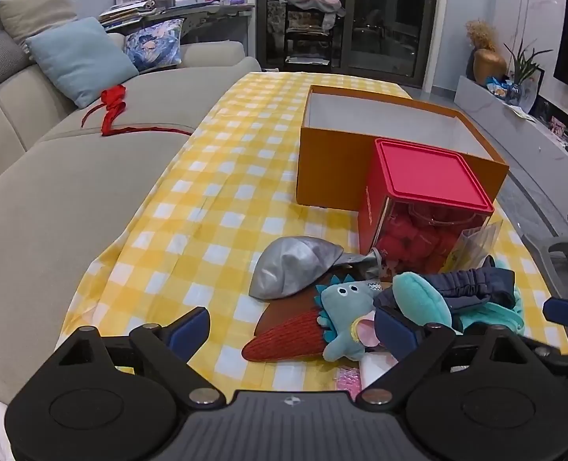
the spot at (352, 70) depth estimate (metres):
2.561
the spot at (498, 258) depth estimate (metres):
0.344
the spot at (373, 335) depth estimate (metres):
0.234
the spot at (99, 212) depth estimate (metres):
0.409
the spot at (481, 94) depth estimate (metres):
1.845
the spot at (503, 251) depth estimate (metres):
0.354
